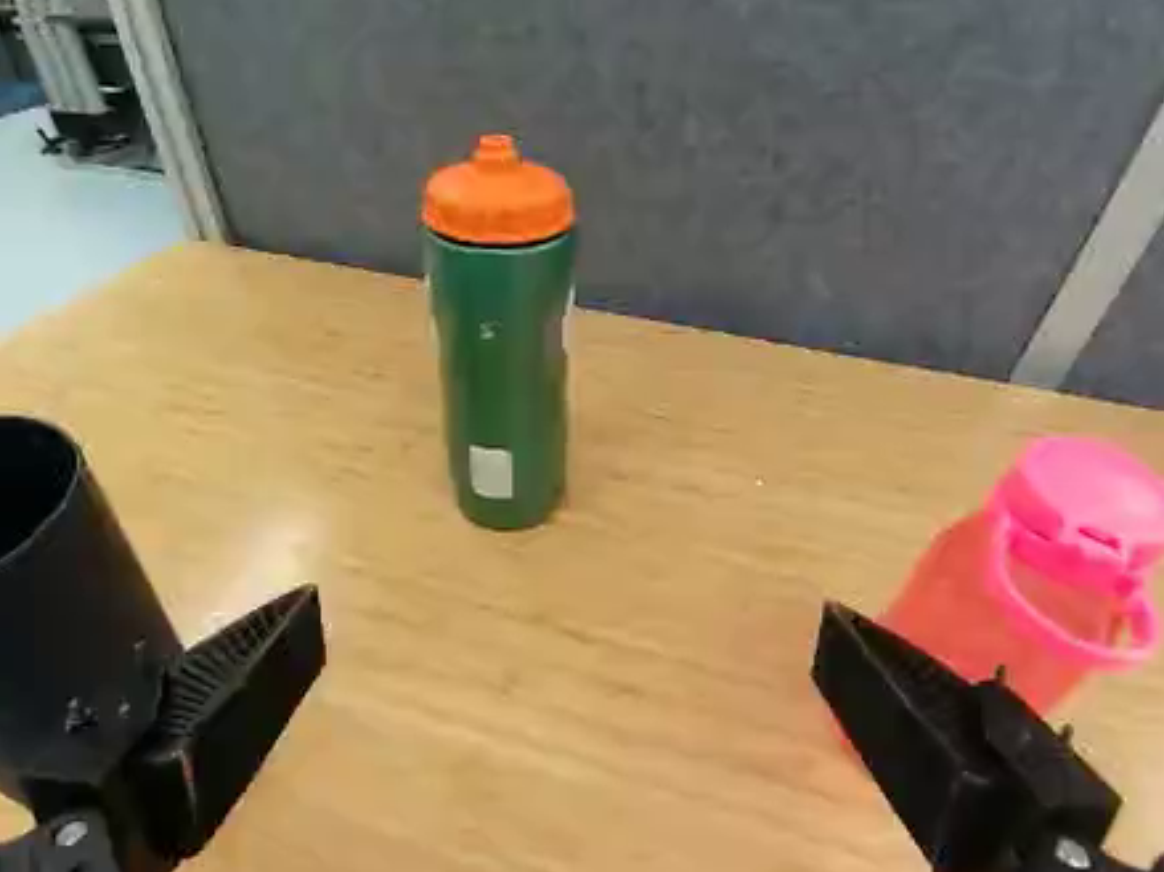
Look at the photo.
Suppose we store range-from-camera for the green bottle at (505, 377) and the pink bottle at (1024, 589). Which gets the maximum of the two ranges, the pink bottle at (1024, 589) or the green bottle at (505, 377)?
The green bottle
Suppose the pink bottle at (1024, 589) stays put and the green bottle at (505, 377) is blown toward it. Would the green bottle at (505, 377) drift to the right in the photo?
Yes
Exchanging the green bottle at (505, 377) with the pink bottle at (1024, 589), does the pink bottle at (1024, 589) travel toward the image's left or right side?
Left
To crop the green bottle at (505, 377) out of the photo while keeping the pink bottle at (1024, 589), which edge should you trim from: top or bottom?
Top
